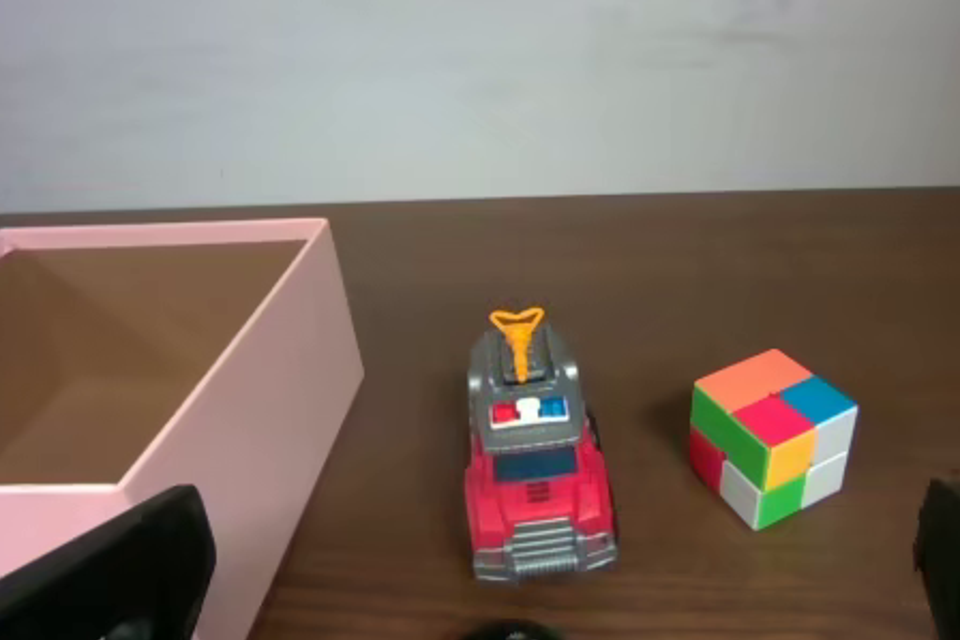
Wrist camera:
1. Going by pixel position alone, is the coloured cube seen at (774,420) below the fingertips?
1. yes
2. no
2
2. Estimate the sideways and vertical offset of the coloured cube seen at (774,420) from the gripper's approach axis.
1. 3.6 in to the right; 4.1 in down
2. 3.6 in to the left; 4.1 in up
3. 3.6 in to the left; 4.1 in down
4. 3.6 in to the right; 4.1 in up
1
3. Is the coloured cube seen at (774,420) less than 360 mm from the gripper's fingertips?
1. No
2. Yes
2
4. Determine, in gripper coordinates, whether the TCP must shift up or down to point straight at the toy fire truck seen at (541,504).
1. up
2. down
2
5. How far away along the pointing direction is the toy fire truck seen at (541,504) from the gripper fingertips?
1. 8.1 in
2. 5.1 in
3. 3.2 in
2
